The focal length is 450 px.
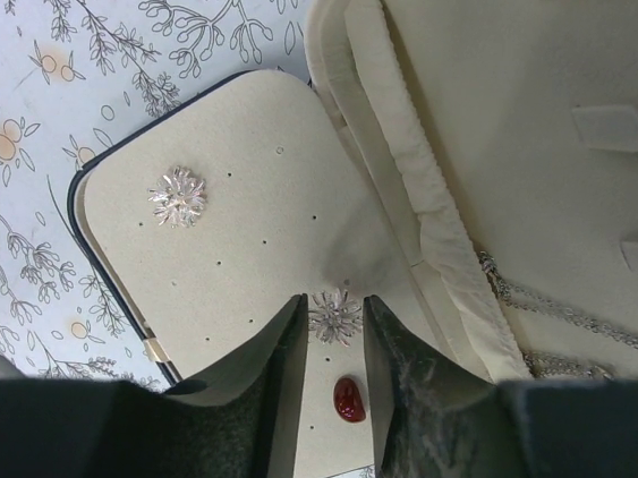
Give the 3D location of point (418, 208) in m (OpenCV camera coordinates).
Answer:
(0.032, -0.010, 0.142)

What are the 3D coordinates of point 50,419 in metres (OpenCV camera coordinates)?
(-0.020, 0.013, 0.033)

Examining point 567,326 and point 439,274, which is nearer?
point 567,326

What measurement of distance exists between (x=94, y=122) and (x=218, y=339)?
0.109 meters

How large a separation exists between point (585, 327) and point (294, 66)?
5.33 inches

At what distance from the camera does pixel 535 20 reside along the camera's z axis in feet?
0.240

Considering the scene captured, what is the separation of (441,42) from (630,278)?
0.063 meters

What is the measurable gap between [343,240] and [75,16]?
0.477 feet

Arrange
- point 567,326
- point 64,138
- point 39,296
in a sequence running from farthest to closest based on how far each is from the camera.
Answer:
point 39,296
point 64,138
point 567,326

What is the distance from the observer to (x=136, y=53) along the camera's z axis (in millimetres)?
185

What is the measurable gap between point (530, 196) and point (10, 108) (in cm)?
21.8

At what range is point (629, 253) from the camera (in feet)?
0.255

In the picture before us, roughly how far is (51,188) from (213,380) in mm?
175

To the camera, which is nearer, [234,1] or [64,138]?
[234,1]

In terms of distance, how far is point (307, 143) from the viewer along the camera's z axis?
147 mm

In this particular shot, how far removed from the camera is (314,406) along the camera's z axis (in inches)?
6.85

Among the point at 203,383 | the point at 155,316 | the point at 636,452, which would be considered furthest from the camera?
the point at 155,316

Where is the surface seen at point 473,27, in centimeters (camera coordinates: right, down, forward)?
(3.1, -4.2, 8.8)

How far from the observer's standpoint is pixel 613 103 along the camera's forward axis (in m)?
0.066

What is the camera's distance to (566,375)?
0.389ft

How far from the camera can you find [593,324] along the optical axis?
0.097 m

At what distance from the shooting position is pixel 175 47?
0.181m

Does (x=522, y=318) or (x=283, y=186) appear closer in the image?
(x=522, y=318)
